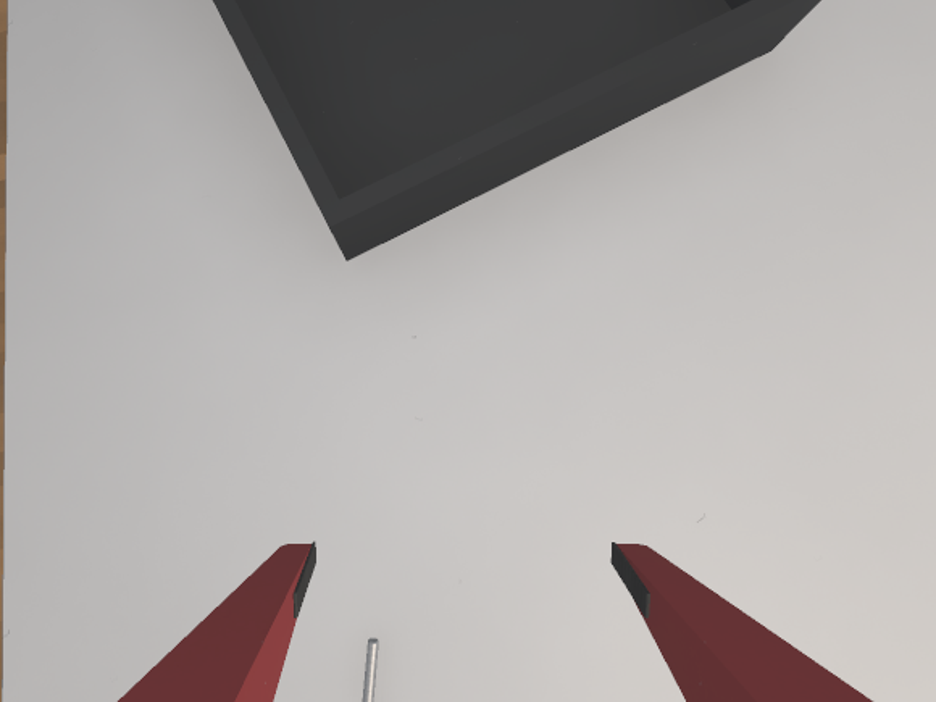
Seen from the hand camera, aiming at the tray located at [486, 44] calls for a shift up.
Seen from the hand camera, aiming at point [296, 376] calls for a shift up.
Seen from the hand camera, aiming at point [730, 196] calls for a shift up.
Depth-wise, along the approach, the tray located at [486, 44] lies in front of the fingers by 8.1 centimetres.
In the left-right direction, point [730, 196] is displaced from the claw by 9.6 centimetres right.
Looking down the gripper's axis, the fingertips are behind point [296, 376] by 4.8 centimetres.
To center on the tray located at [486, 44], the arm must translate right.
